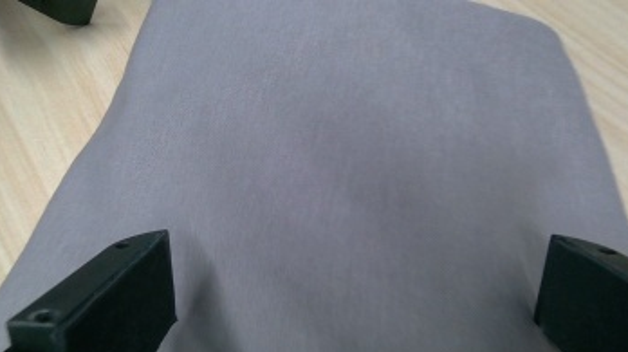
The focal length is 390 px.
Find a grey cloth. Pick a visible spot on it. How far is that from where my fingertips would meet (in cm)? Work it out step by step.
Where the fingertips would meet: at (345, 246), depth ~ 11.2 cm
Grey cloth: at (350, 141), depth ~ 12.2 cm
Ahead = object depth - fingertip depth = 12.2 - 11.2 = 1.0 cm
Right of the fingertips ~ 0.2 cm
Down from the fingertips ~ -3.2 cm
Total distance = sqrt(ahead**2 + right**2 + down**2) = sqrt(1.0**2 + 0.2**2 + (-3.2)**2) = 3.4 cm
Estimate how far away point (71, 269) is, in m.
0.12
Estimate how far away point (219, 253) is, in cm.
10.9
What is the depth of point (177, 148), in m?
0.13
